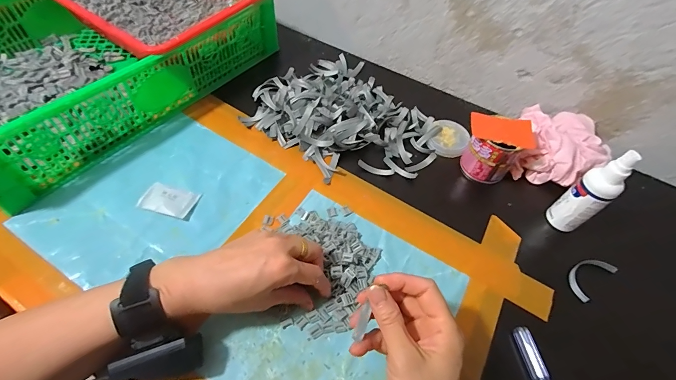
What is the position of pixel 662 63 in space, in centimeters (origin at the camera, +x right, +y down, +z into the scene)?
(40.4, -15.8, 42.4)

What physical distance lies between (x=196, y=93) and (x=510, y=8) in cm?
47.6

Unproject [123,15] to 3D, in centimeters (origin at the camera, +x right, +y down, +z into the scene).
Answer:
(-35.6, -28.9, 56.3)

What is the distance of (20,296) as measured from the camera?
340 mm

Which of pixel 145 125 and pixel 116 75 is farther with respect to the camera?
pixel 145 125

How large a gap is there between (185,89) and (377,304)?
1.398 ft

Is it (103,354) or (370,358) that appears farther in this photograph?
(370,358)

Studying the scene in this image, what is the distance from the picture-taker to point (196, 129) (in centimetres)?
49.6

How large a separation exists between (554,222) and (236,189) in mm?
417

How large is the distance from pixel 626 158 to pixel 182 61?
55.5 cm

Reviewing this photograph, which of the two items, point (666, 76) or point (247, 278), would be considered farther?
point (666, 76)

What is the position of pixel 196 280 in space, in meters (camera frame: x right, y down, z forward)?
(-0.121, 0.078, 0.292)

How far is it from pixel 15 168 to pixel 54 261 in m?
0.113

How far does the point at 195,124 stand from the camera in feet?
1.643

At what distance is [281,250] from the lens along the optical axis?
312 mm

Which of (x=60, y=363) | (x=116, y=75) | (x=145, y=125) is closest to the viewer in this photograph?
(x=60, y=363)

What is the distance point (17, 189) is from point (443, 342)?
0.474 meters

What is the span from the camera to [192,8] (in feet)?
1.949

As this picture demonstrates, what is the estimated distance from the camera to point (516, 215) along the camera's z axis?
0.501m

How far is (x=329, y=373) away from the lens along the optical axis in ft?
1.072

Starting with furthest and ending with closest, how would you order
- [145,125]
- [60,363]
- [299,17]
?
[299,17] → [145,125] → [60,363]

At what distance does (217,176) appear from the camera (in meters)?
0.448

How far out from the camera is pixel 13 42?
52.2 centimetres
